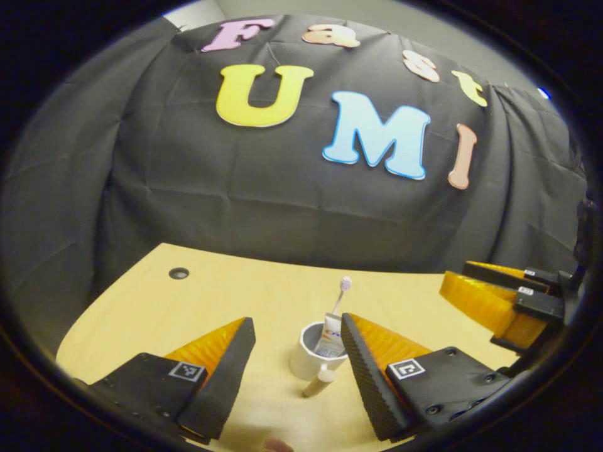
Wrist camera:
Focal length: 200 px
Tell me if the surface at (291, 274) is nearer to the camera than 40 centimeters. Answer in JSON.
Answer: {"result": false}
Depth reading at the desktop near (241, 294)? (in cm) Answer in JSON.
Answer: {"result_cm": 44.0}
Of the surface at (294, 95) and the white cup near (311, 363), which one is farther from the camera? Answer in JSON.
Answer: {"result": "surface at (294, 95)"}
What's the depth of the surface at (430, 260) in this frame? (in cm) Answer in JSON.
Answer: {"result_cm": 76.1}
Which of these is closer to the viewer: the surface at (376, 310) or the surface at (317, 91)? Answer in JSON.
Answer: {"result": "surface at (376, 310)"}
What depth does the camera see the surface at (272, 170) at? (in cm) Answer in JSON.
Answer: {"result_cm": 62.4}
